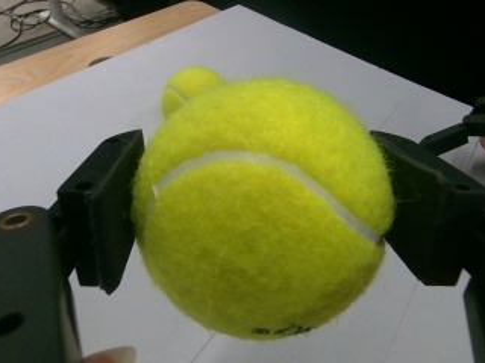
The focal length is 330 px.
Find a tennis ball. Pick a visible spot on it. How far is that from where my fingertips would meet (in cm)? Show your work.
Where the fingertips would meet: pixel (247, 167), depth ~ 10.8 cm
Tennis ball: pixel (262, 198), depth ~ 7.2 cm
Ahead = object depth - fingertip depth = 7.2 - 10.8 = -3.6 cm
Right of the fingertips ~ 0.2 cm
Down from the fingertips ~ 0.8 cm
Distance = sqrt(ahead**2 + right**2 + down**2) = sqrt((-3.6)**2 + 0.2**2 + 0.8**2) = 3.7 cm
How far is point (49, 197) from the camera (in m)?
0.258
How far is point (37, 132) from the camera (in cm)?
30.3
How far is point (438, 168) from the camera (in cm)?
8.3
